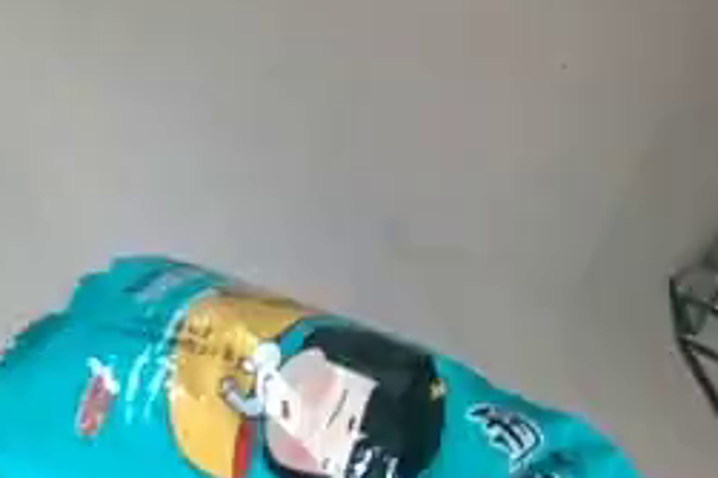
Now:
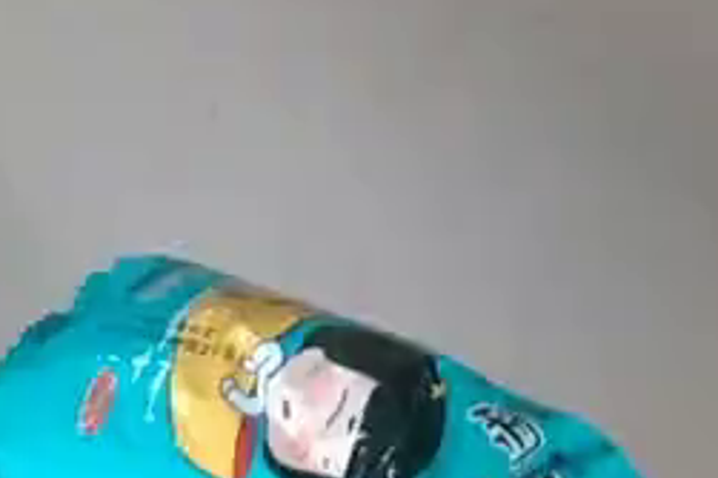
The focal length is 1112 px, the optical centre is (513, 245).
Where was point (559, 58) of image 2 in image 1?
[321, 189]
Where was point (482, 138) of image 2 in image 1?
[254, 238]
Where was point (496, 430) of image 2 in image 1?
moved
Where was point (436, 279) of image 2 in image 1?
hidden
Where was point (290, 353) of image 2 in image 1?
moved
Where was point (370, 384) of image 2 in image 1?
moved
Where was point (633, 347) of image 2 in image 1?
hidden
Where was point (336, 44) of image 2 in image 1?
[150, 146]
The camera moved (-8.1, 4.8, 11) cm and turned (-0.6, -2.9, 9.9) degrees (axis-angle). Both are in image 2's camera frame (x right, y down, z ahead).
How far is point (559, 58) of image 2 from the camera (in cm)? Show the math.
In image 1: (321, 189)
Lens distortion: small
Corrected for the turn = (321, 189) rotated by (0.6, 2.9, -9.9) degrees = (370, 207)
Parallax in x = 370 - 559 = -189 px
Pixels from centre = 370 - 513 = -143 px
Depth = (focal length * move right - pixels from centre * move ahead) / parallax = (1112 * (-8.1) - (-143) * 11) / (-189) = (-9007.2 - (-1573)) / (-189) = -7434.2 / (-189) = 39.3 cm
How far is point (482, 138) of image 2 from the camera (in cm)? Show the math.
In image 1: (254, 238)
Lens distortion: small
Corrected for the turn = (254, 238) rotated by (0.6, 2.9, -9.9) degrees = (314, 266)
Parallax in x = 314 - 482 = -168 px
Pixels from centre = 314 - 513 = -199 px
Depth = (focal length * move right - pixels from centre * move ahead) / parallax = (1112 * (-8.1) - (-199) * 11) / (-168) = (-9007.2 - (-2189)) / (-168) = -6818.2 / (-168) = 40.6 cm
